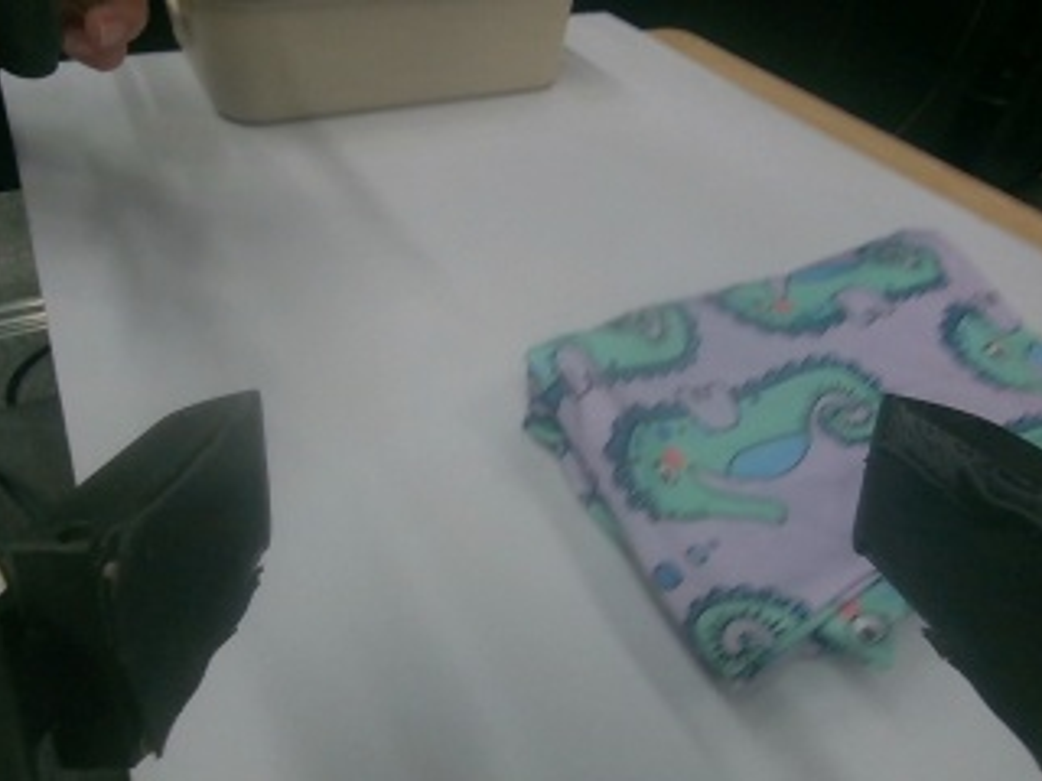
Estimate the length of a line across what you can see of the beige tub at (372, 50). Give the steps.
Actual size: about 24.9 cm
Edges: (190, 61), (561, 61)
Apparent size = 561 - 190 = 371 px
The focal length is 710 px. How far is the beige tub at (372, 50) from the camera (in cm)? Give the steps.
Distance = focal length * actual size / apparent size = 710 * 24.9 / 371 = 47.7 cm
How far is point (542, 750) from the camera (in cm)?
19.1
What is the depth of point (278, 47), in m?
0.41
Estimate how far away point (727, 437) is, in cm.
25.1
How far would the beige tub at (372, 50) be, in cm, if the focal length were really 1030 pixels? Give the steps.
Distance = focal length * actual size / apparent size = 1030 * 24.9 / 371 = 69.1 cm
